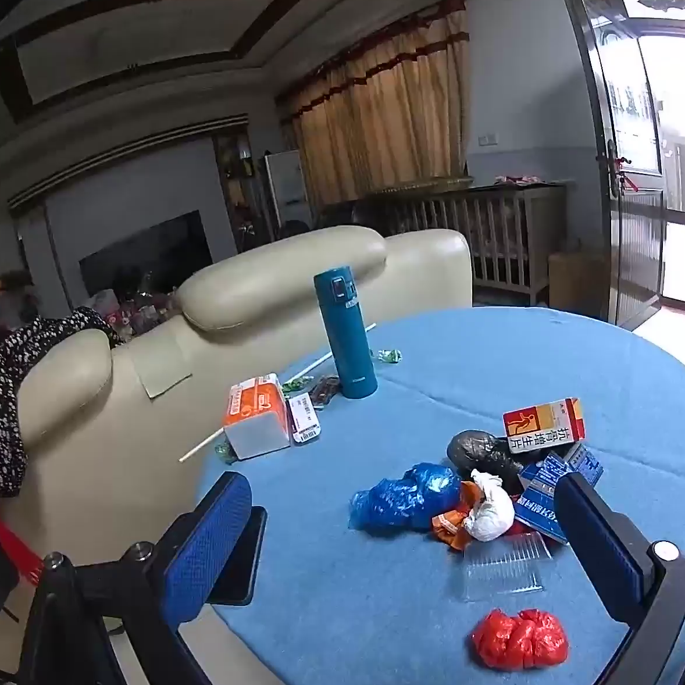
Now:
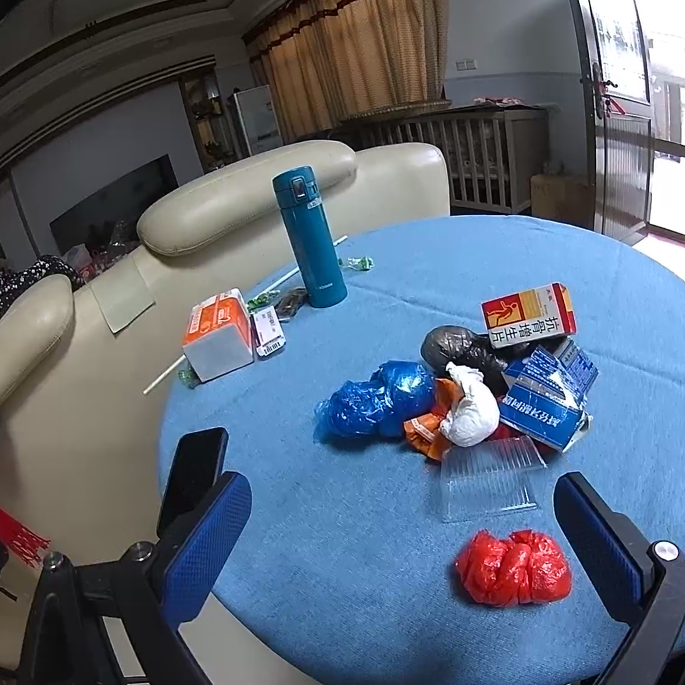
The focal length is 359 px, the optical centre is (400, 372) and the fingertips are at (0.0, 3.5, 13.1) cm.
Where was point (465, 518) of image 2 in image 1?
[481, 599]
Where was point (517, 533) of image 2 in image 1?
[525, 611]
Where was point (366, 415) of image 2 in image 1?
[401, 510]
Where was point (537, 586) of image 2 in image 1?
[539, 654]
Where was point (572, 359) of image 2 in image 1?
[580, 461]
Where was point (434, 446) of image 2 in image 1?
[456, 538]
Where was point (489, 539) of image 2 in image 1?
[501, 616]
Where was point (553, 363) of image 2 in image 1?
[563, 467]
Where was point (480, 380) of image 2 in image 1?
[499, 485]
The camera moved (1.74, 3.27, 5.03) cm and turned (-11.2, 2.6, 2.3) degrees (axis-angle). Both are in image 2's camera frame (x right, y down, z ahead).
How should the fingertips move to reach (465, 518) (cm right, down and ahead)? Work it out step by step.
In image 1: (481, 599)
Lens distortion: too large to triangulate
Depth ≈ 26.9 cm
Right of the camera ≈ 5.3 cm
Down from the camera ≈ 11.8 cm
Offset = (right, down, depth) - fingertips = (5.3, 11.8, 26.9) - (0.0, 3.5, 13.1) = (5.3, 8.3, 13.8) cm
Would closing now pinch that exact spot? no
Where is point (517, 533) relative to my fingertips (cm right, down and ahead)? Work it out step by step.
In image 1: (525, 611)
Lens distortion: too large to triangulate
Depth ≈ 23.7 cm
Right of the camera ≈ 8.7 cm
Down from the camera ≈ 11.9 cm
Offset = (right, down, depth) - fingertips = (8.7, 11.9, 23.7) - (0.0, 3.5, 13.1) = (8.7, 8.4, 10.6) cm
Would closing now pinch that exact spot? no
